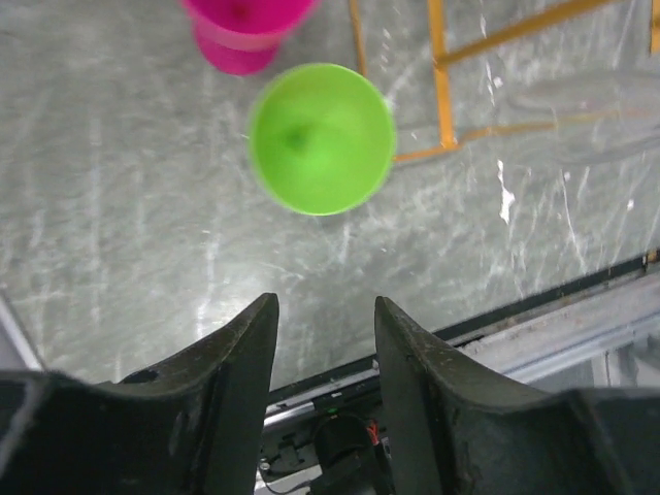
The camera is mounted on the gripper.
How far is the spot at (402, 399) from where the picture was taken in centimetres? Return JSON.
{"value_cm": 7.3}
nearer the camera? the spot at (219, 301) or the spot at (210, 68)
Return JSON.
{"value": "spot at (210, 68)"}
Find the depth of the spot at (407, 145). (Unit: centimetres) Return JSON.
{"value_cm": 41.0}
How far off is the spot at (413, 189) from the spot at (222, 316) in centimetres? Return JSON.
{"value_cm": 23.7}
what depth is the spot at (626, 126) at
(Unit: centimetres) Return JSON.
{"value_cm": 46.4}
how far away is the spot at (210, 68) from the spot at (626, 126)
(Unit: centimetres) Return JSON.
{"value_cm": 46.3}
